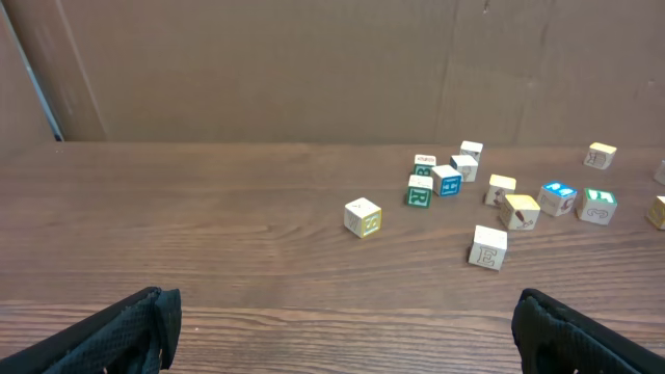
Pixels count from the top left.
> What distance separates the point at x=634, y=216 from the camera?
around 419 millimeters
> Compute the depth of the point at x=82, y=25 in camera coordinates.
around 587 millimeters
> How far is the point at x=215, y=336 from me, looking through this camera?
around 276 millimeters
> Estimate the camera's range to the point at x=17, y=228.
around 405 millimeters
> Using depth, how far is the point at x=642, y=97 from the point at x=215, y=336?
around 739 millimeters
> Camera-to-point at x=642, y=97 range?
around 566 millimeters
